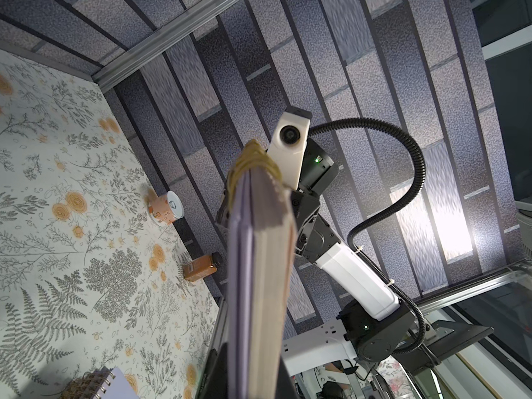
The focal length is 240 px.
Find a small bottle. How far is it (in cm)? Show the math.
Pixel: (202, 267)
Edges: (184, 275), (220, 259)
Apparent size = sqrt((220 - 184)^2 + (275 - 259)^2) = 39 px
Actual size ≈ 11.1 cm
Distance from the camera = focal length * actual size / apparent size = 240 * 11.1 / 39 = 68.3 cm
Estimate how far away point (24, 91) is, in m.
0.417
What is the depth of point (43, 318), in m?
0.308
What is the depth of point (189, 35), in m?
0.671
